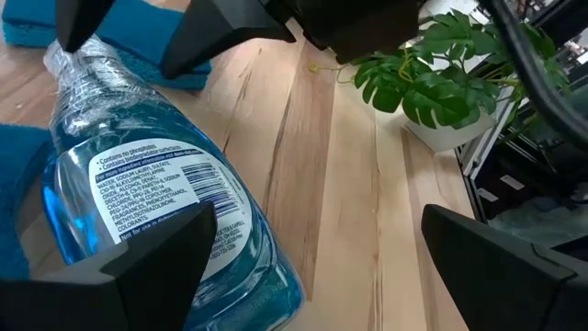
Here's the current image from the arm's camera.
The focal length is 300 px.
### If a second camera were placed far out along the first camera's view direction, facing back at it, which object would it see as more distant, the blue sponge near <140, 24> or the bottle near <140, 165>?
the bottle

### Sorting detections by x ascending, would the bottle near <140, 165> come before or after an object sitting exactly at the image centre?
before

